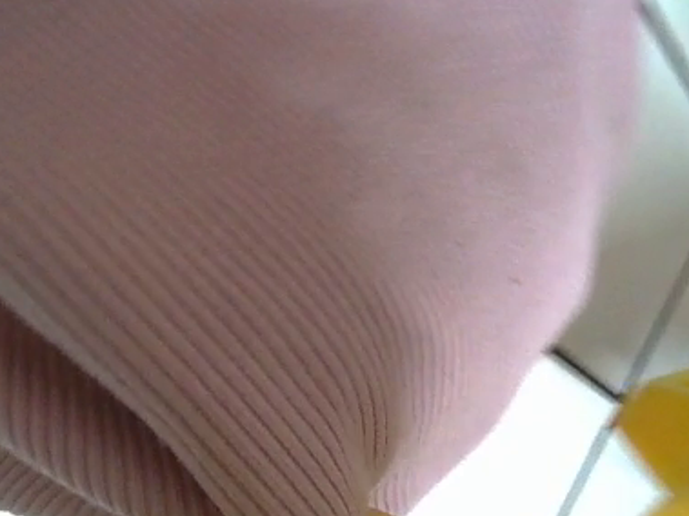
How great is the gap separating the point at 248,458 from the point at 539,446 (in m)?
0.197

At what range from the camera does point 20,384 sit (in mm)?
76

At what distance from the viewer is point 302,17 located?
142mm

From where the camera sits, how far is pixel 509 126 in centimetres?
18.0

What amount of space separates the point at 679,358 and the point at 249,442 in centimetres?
26.4

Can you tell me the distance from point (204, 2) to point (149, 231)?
66 mm

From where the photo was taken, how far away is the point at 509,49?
0.596ft

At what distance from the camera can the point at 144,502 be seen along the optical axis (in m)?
0.072

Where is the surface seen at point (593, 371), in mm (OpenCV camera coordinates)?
(86, 40, 253)

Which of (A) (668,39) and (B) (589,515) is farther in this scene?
(B) (589,515)

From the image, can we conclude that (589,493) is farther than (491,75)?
Yes

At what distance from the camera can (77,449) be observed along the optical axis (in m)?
0.074

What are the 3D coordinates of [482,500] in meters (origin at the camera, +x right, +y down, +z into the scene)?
(0.044, 0.078, 0.231)

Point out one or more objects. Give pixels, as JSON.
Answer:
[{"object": "ribbed pink cloth", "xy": [206, 189]}]

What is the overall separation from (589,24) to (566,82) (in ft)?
0.065

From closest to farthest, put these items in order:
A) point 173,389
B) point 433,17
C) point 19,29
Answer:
point 173,389
point 19,29
point 433,17

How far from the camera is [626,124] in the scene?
0.227 m

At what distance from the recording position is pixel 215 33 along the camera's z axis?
0.415 feet
